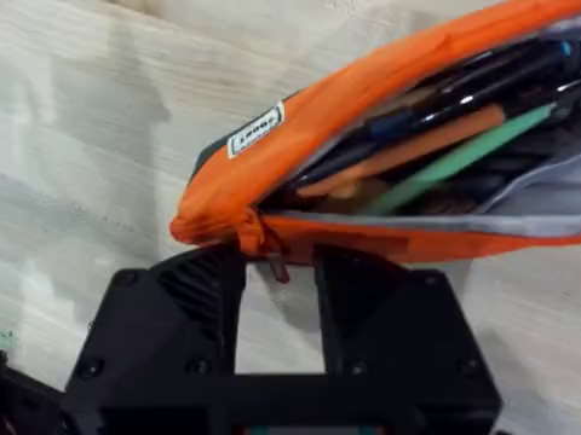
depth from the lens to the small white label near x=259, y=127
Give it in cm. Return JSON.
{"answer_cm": 23}
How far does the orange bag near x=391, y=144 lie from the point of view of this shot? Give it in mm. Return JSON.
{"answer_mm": 215}
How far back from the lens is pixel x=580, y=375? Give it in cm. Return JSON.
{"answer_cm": 27}
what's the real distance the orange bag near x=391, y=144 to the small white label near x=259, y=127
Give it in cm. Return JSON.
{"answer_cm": 7}
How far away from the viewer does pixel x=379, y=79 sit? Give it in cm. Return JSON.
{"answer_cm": 16}
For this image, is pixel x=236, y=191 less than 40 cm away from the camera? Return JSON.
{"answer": true}
